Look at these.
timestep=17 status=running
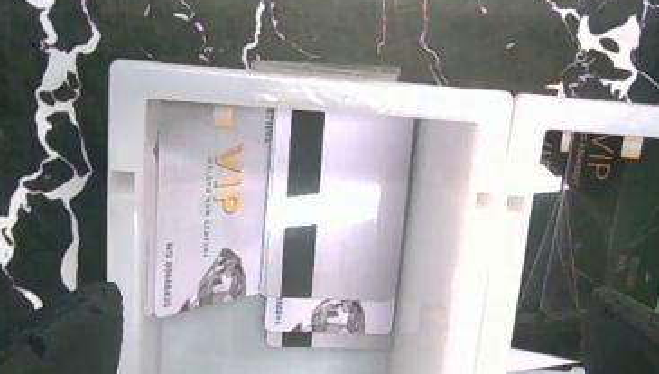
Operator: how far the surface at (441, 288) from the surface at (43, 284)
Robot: 161 mm
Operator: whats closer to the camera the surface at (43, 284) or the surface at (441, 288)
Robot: The surface at (441, 288), by the look of it.
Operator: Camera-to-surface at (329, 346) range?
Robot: The depth is 334 mm.
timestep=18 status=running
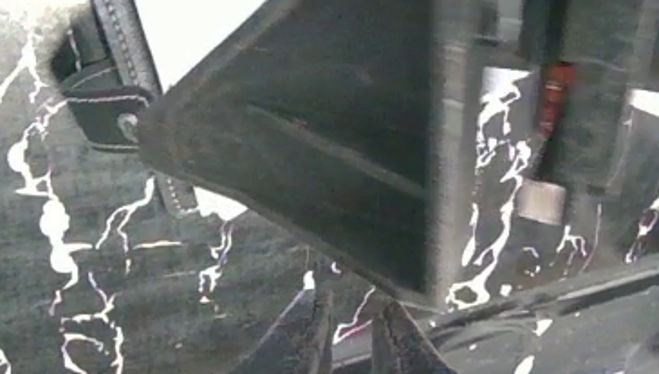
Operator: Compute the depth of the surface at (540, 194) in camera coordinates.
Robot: Estimated at 141 mm.
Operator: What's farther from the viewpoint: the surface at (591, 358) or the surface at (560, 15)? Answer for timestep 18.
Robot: I think the surface at (591, 358).
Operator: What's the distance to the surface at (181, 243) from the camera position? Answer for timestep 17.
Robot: Somewhere near 289 mm.
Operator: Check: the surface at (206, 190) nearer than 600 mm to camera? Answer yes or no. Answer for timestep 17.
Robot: Yes
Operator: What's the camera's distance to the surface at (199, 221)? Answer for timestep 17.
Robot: It's roughly 293 mm from the lens.
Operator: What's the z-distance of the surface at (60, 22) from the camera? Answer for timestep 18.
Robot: About 226 mm from the camera.
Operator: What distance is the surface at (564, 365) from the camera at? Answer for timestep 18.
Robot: I'd estimate 454 mm.
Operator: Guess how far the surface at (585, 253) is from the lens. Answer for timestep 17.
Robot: Maybe 332 mm.
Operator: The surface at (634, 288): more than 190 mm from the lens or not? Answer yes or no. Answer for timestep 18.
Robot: Yes
